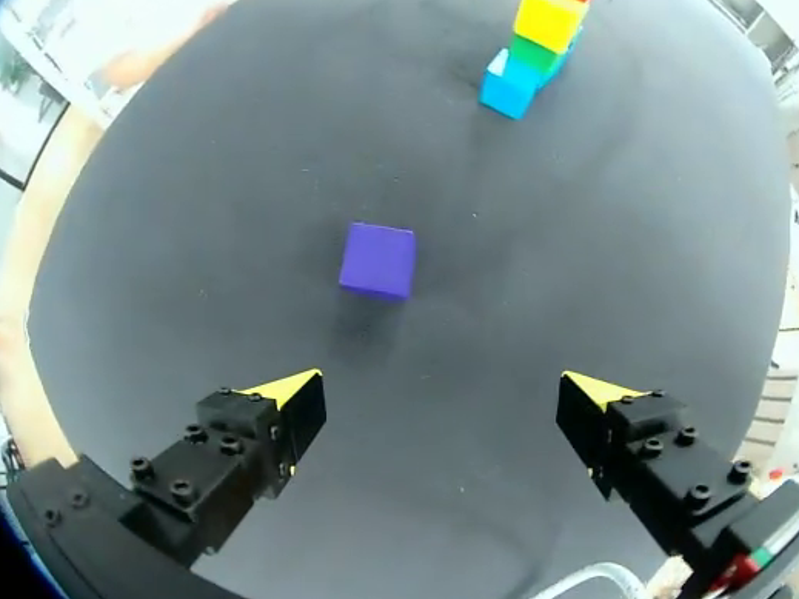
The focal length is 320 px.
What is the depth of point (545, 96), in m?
0.21
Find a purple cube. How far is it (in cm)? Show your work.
Pixel: (376, 262)
Edge pixels: (343, 256), (415, 266)
Size in pixels = sqrt((415 - 343)^2 + (266 - 256)^2) = 73 px
Real size: about 3.3 cm
Depth = focal length * real size / size in pixels = 320 * 3.3 / 73 = 14.5 cm
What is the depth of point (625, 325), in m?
0.17
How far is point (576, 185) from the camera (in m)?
0.19
